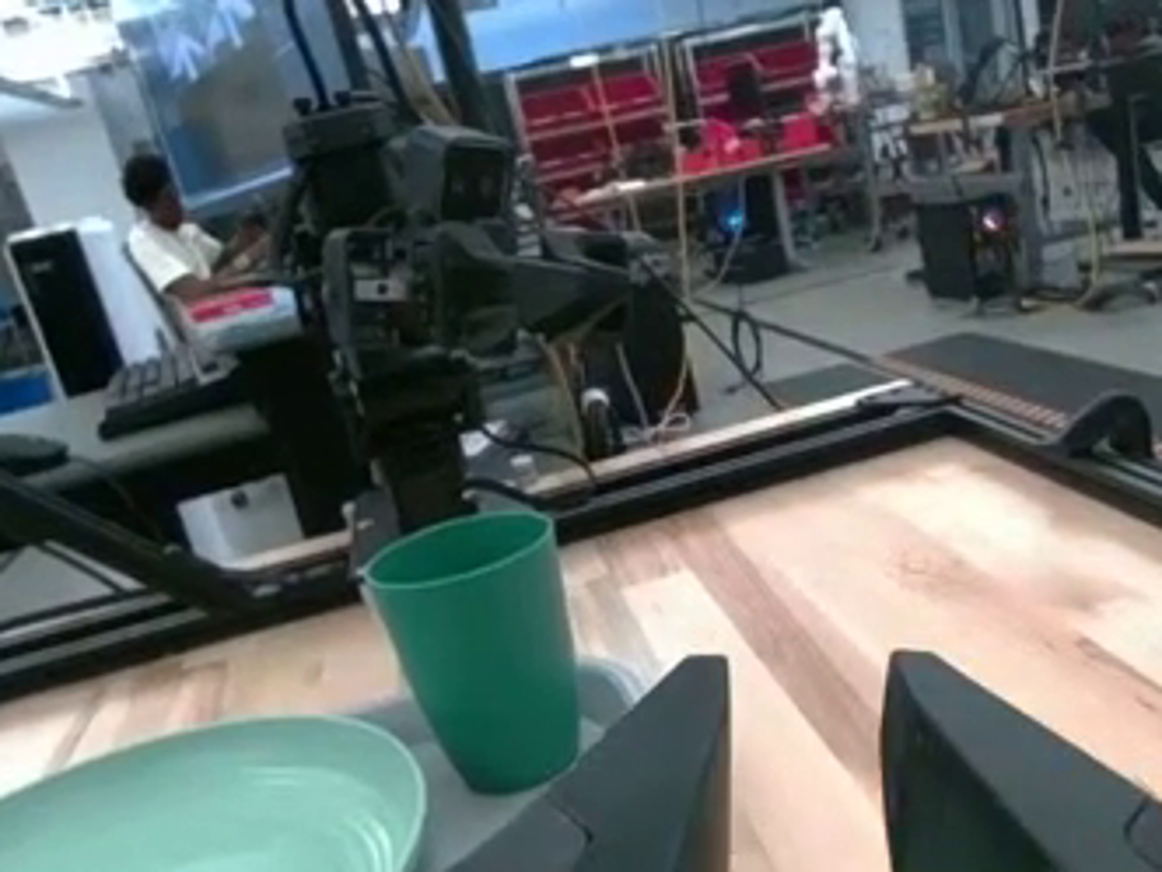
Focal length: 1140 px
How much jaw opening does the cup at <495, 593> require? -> It measures about 0.071 meters.
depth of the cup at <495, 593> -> 0.450 meters.
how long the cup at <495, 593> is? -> About 0.120 meters, I think.
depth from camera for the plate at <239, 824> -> About 0.496 meters from the camera.
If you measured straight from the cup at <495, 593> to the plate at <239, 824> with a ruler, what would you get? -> That's roughly 0.167 meters.
